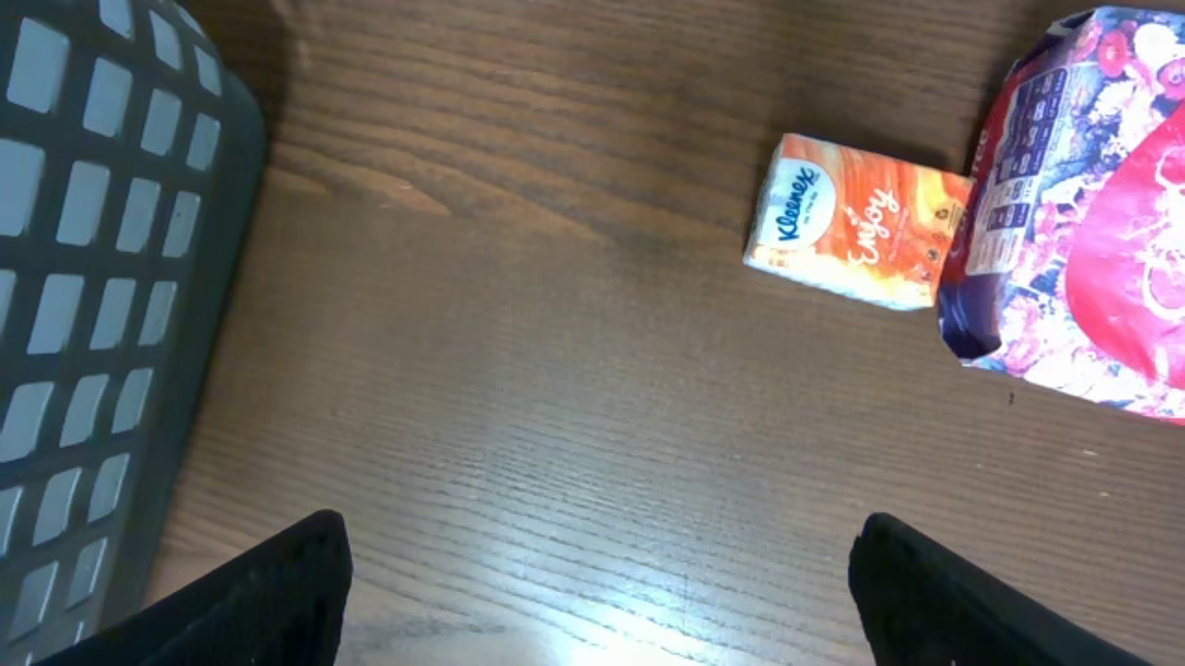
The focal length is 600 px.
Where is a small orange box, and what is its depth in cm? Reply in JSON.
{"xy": [858, 221], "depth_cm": 23.0}
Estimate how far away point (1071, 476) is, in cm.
25.1
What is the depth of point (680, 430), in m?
0.269
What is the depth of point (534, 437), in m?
0.276
